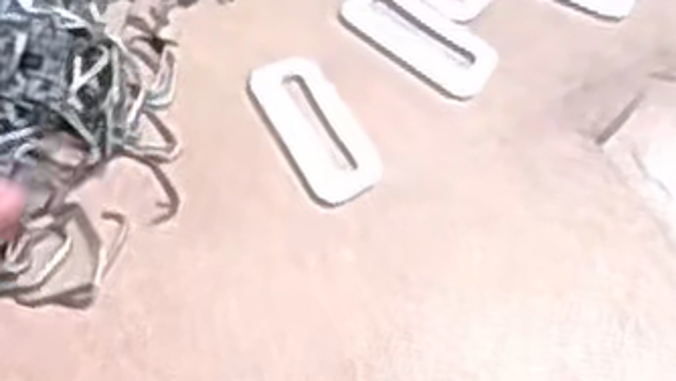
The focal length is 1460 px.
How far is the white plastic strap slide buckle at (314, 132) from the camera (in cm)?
52.1
